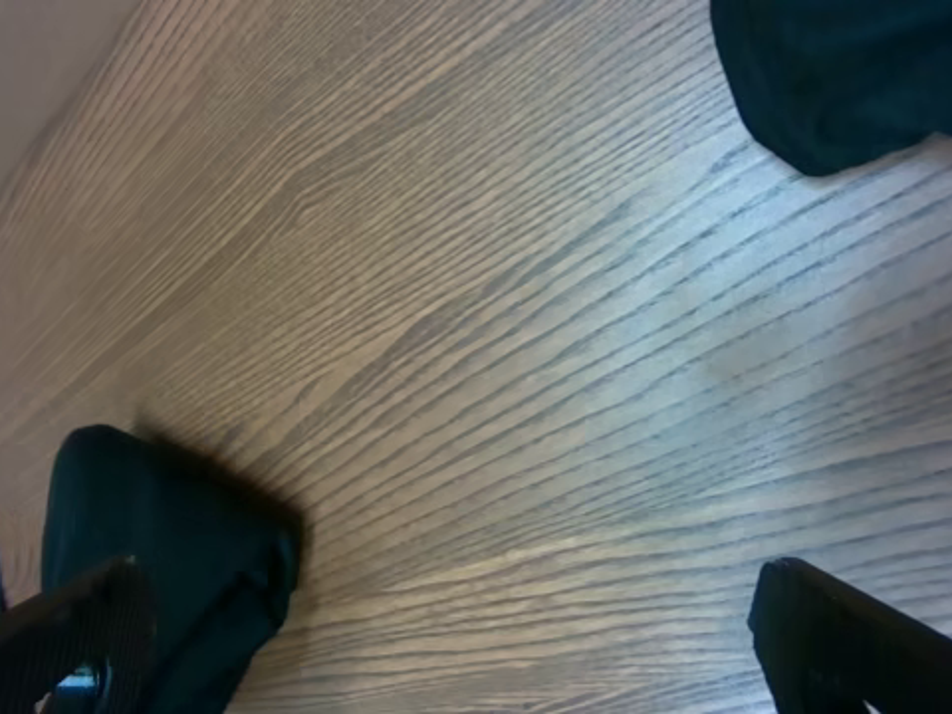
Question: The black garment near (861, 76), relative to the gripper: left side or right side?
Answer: For the black garment near (861, 76), it's right.

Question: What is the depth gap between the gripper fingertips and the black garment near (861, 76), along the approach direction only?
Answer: Around 135mm forward.

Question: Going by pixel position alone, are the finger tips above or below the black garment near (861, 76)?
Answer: In the image, the finger tips are below the black garment near (861, 76).

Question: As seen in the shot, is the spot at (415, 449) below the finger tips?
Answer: No.

